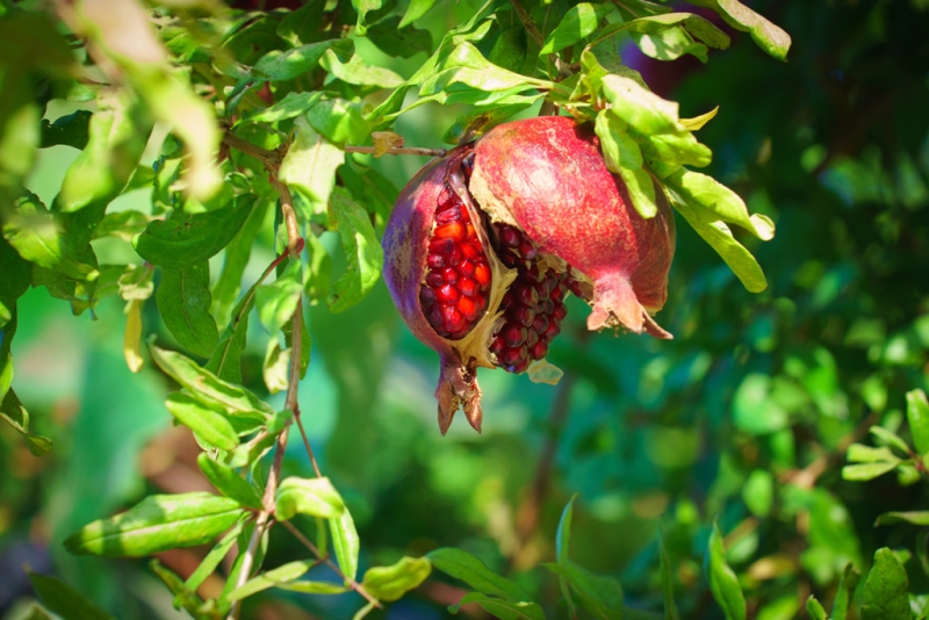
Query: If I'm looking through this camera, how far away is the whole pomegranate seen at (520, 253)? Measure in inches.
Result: That's 17.5 in.
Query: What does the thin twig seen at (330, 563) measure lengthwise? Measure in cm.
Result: Around 4.3 cm long.
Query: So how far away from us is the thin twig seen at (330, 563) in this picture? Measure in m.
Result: 0.404 m.
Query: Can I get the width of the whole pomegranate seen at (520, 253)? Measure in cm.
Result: 9.9 cm or so.
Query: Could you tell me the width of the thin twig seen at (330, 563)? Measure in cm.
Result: It measures about 0.2 cm.
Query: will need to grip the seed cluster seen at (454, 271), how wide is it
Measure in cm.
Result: Around 2.3 cm across.
